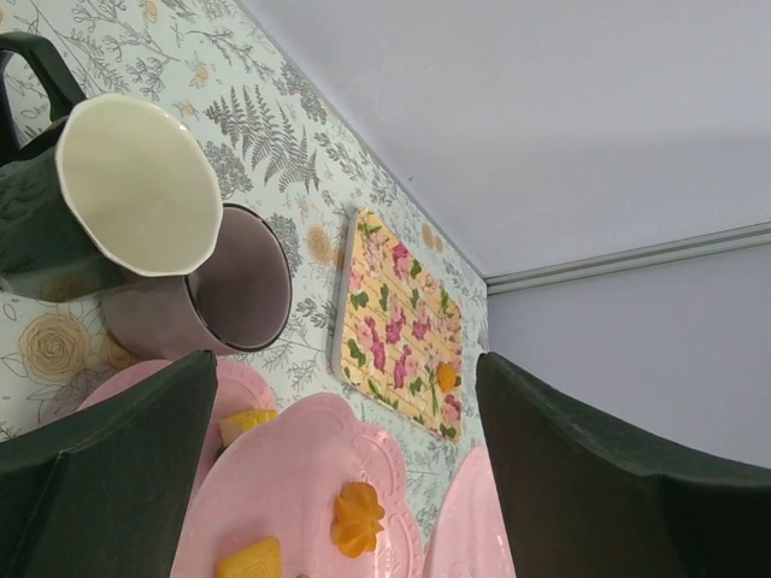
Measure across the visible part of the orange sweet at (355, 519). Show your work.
Actual span ≈ 2.7 cm
Edge pixels: (335, 518), (378, 522)
Span in pixels = √((378 - 335)² + (522 - 518)²) = 43 px
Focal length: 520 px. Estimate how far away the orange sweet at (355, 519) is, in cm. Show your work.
Distance from the camera = focal length · actual span / span in pixels = 520 · 2.7 / 43 = 32.7 cm
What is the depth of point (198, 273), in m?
0.370
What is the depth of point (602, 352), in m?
0.879
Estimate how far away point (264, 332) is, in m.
0.323
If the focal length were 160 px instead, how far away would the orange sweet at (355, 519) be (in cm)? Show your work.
Distance from the camera = focal length · actual span / span in pixels = 160 · 2.7 / 43 = 10.0 cm
